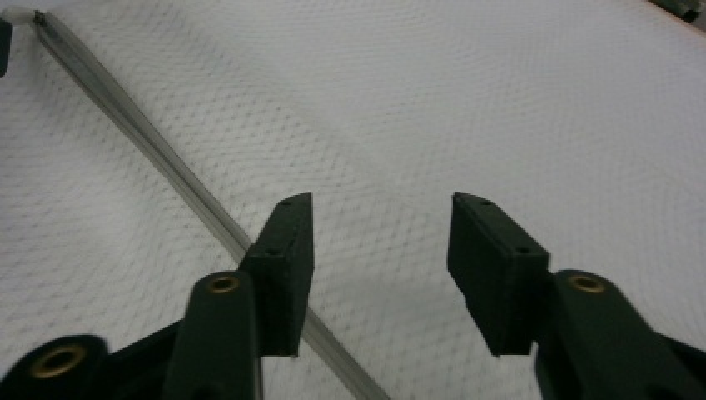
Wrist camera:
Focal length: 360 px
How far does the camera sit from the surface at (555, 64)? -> 261 mm
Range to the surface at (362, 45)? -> 240 mm
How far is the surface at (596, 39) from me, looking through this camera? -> 286 mm
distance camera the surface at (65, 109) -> 183 mm
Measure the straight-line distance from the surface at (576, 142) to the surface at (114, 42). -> 284 mm
